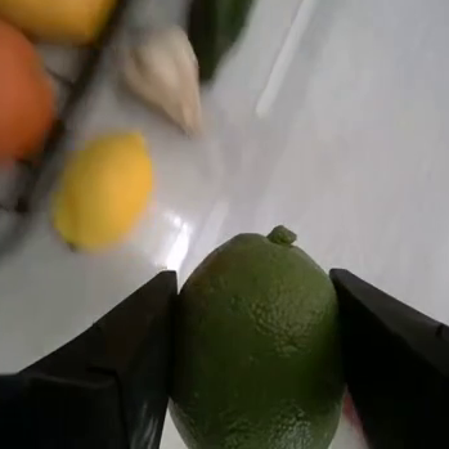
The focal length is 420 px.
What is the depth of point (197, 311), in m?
0.089
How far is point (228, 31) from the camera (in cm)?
25.8
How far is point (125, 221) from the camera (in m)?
0.222
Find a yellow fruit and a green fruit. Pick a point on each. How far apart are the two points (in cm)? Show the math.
Yellow fruit: pixel (100, 200), depth ≈ 21.0 cm
Green fruit: pixel (257, 389), depth ≈ 8.1 cm
Gap in the image plane ≈ 7.8 cm
Depth gap = 21.0 - 8.1 = 12.9 cm
Total distance = sqrt(gap in the image plane^2 + depth gap^2) = sqrt(7.8^2 + 12.9^2) = 15.1 cm
